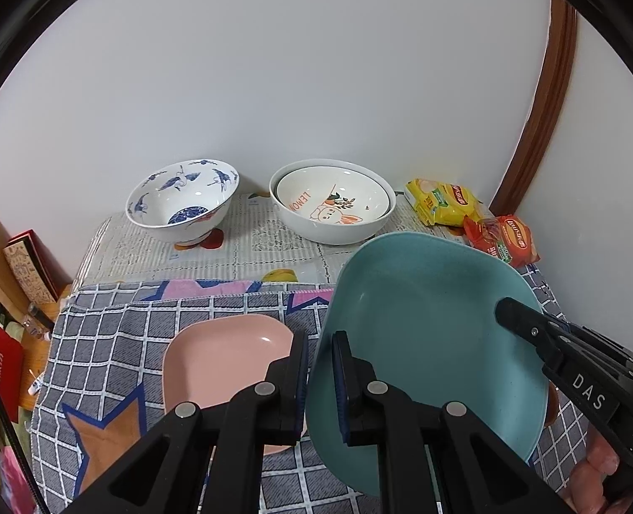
The distance between the camera and point (517, 336) comes out to 123 millimetres.
Given point (428, 389) and point (147, 104), the farther one from the lens is point (147, 104).
Relative to the camera, point (347, 429) sits at a depth of 63 millimetres.
Point (519, 162) and point (135, 165) differ in depth, and the closer of them is point (135, 165).
The depth of point (405, 179) is 526 millimetres.
The distance separating point (519, 162) and point (147, 104) is roughly 843 millimetres.
